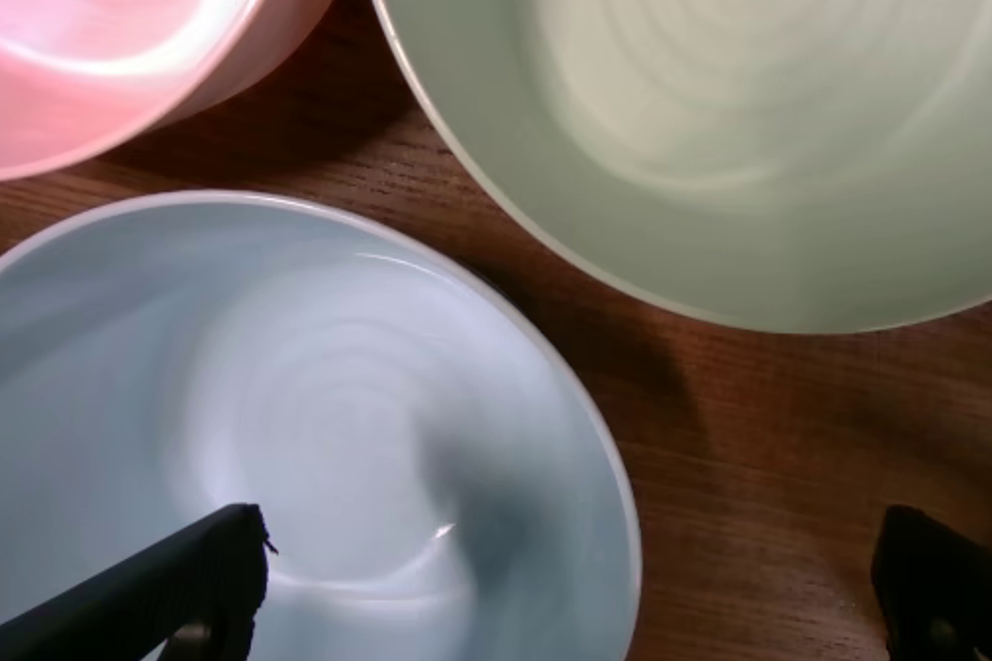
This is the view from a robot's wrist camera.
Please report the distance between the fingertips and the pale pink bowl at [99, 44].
around 13.2 cm
